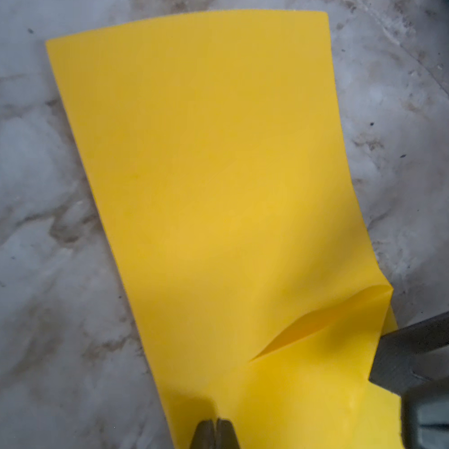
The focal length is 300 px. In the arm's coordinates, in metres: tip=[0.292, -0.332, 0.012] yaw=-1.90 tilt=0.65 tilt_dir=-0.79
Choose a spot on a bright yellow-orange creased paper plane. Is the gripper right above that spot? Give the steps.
Bright yellow-orange creased paper plane: at (200, 99)
Going straight down, the gripper lands at: (210, 438)
Offset right in the picture: about -0.005 m
Offset up in the picture: about 0.105 m
Picture right, in the arm's axes = (cos(yaw), sin(yaw)) = (cos(-1.90), sin(-1.90)) = (-0.323, -0.946)
Picture up, in the arm's axes = (-sin(yaw), cos(yaw)) = (0.946, -0.323)
Move = offset right * picture right + offset up * picture up = -0.005 * (-0.323, -0.946) + 0.105 * (0.946, -0.323) = (0.101, -0.029) m
Goal = tip + move = (0.292, -0.332) + (0.101, -0.029) = (0.393, -0.361) m
Distance to move = sqrt(0.101^2 + (-0.029)^2) = 0.105 m
Lined up (within 0.02 m)? 0.105 >= 0.02, so no
